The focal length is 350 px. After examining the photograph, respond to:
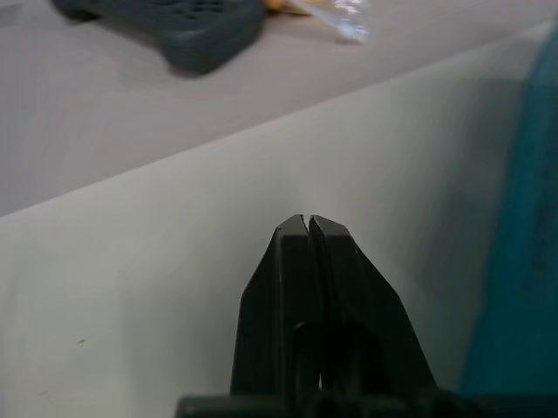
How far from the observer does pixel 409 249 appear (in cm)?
13.9

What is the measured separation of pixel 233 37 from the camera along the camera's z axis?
9.28 inches

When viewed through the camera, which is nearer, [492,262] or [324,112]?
[492,262]

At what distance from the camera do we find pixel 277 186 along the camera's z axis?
16.5 cm

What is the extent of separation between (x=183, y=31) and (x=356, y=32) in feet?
0.399

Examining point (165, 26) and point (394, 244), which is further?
point (165, 26)

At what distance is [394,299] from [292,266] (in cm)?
2.1

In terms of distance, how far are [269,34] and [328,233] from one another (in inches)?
9.05

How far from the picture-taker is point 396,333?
61 mm

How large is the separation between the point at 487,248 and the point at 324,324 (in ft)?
0.358

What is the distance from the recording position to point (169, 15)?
21.4cm

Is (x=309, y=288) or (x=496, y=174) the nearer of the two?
(x=309, y=288)

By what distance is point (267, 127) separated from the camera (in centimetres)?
19.4

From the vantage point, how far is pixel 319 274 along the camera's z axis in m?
0.069

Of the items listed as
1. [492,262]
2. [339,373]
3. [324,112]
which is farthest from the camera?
[324,112]

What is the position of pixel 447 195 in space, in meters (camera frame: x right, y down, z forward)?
(0.077, -0.007, 0.155)

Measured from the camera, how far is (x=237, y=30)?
23.6 cm

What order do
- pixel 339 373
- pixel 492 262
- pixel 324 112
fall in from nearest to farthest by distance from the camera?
pixel 339 373
pixel 492 262
pixel 324 112

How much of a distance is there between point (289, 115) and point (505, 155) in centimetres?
11.4

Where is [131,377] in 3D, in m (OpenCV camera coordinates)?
(-0.051, 0.058, 0.117)

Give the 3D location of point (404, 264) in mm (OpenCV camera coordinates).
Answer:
(49, 21, 135)

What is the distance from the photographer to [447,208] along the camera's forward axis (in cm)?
15.0
